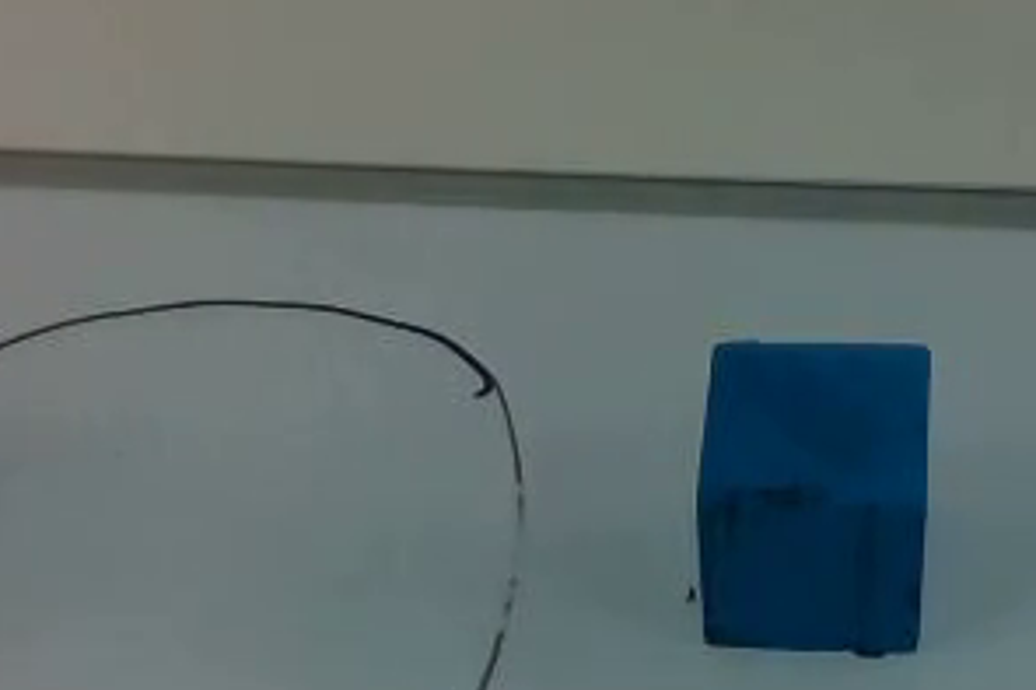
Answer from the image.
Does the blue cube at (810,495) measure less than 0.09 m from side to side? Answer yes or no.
yes
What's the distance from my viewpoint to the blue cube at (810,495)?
43.6 cm
